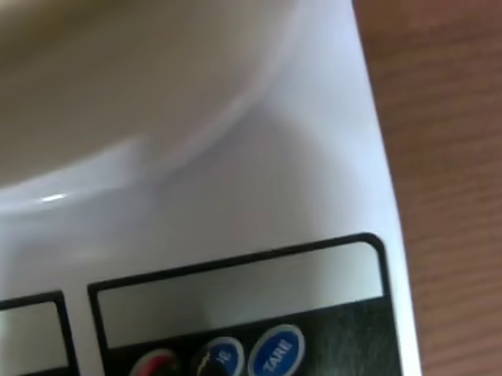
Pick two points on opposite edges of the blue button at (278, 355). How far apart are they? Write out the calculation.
Actual size ≈ 1.2 cm
Opposite edges: (251, 355), (303, 355)
Size in the image = 303 − 251 = 52 px
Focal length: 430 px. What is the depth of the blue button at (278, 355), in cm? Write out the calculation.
Distance = focal length × actual size ÷ size in the image = 430 × 1.2 ÷ 52 = 9.9 cm
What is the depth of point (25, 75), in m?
0.10
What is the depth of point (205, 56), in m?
0.10
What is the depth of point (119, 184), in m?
0.09
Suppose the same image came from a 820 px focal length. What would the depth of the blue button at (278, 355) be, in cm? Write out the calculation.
Distance = focal length × actual size ÷ size in the image = 820 × 1.2 ÷ 52 = 18.9 cm
